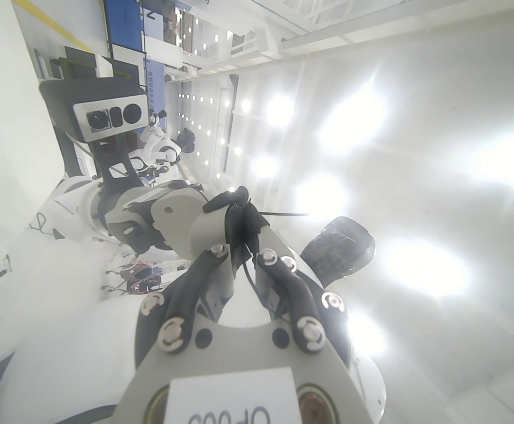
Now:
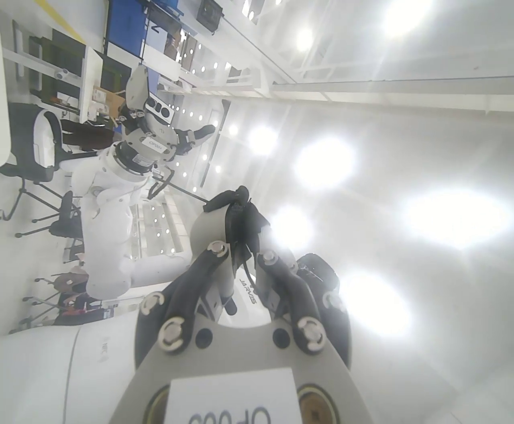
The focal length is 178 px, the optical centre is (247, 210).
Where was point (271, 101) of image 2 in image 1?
[283, 62]
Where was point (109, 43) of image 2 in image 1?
[113, 45]
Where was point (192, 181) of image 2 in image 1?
[215, 168]
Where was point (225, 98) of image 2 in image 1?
[233, 72]
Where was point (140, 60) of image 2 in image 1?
[144, 54]
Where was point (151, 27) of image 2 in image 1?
[146, 15]
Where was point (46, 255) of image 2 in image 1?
[109, 251]
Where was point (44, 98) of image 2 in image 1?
hidden
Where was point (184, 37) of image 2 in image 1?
[179, 16]
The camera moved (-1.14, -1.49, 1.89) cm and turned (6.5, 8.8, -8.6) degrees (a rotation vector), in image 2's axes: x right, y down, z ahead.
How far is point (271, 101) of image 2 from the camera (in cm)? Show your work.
Match in image 1: (283, 62)
Lens distortion: small
With the camera's turn undone = (283, 62) rotated by (-6.5, -8.8, 8.6) degrees = (272, 101)
Shift in x = 272 - 271 = 1 px, too small to triangulate
Depth by eye: about 474.7 cm
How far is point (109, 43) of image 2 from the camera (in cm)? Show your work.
Match in image 1: (113, 45)
Lens distortion: small
With the camera's turn undone = (113, 45) rotated by (-6.5, -8.8, 8.6) degrees = (109, 43)
Shift in x = 109 - 109 = 0 px, too small to triangulate
Depth by eye: about 412.2 cm
